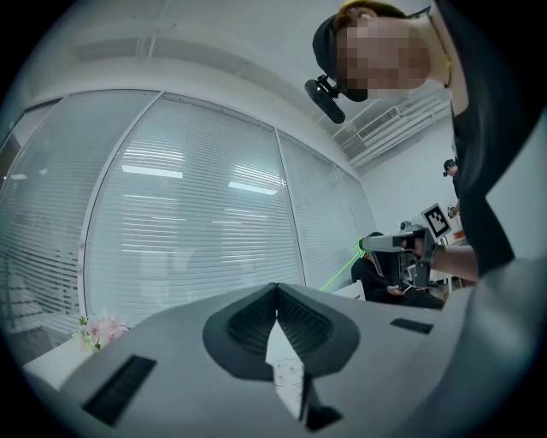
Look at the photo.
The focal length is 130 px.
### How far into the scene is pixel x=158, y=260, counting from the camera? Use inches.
~15.7 in.

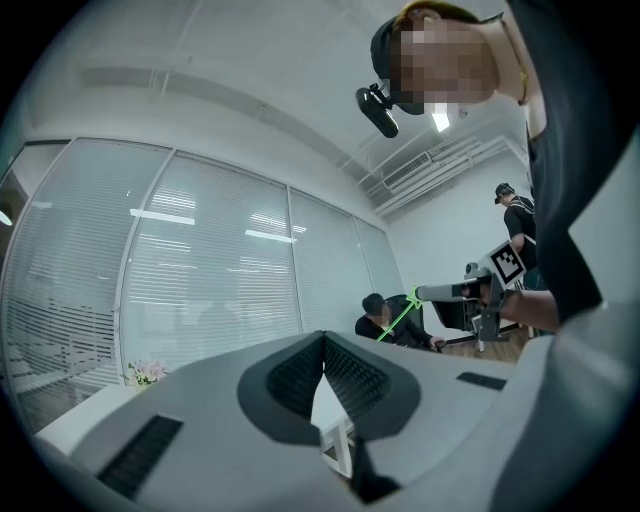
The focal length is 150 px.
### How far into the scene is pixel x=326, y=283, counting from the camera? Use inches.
~51.6 in.

